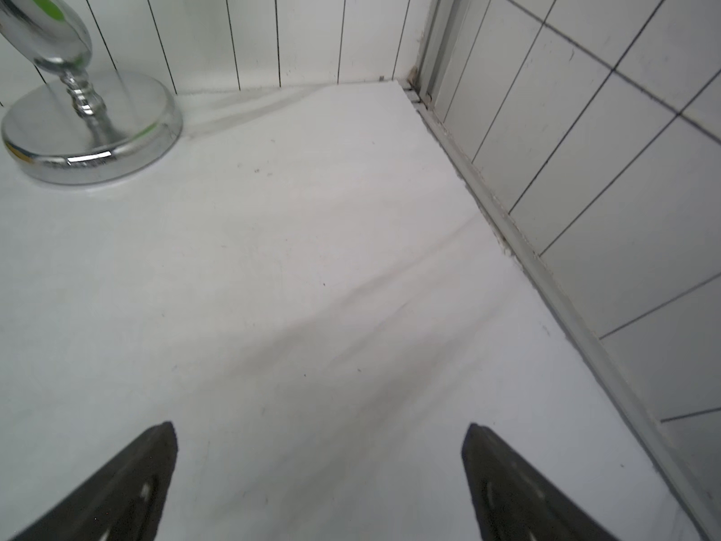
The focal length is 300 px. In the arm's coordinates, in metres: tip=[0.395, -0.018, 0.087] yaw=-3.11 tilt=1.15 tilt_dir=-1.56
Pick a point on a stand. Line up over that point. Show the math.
Stand: at (92, 135)
Going straight down, the gripper lands at: (315, 477)
Error right in the image ≈ -0.200 m
Error up in the image ≈ 0.230 m
Image right, in the arm's axes = (cos(yaw), sin(yaw)) = (cos(-3.11), sin(-3.11)) = (-1.000, -0.032)
Image up, in the arm's axes = (-sin(yaw), cos(yaw)) = (0.032, -1.000)
Move = error right * image right + error up * image up = -0.200 * (-1.000, -0.032) + 0.230 * (0.032, -1.000) = (0.207, -0.224) m
New position = tip + move = (0.395, -0.018) + (0.207, -0.224) = (0.602, -0.242) m
Length of the move = sqrt(0.207^2 + (-0.224)^2) = 0.305 m
Lined up before the move (within 0.02 m)? 0.305 >= 0.02, so no
